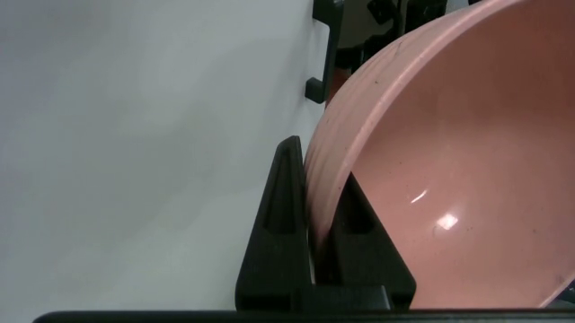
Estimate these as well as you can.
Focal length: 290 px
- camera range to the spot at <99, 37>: 0.135 m
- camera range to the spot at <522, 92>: 0.128 m
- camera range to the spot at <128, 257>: 0.235 m
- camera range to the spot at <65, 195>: 0.165 m
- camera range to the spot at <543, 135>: 0.137 m
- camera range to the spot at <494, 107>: 0.135 m
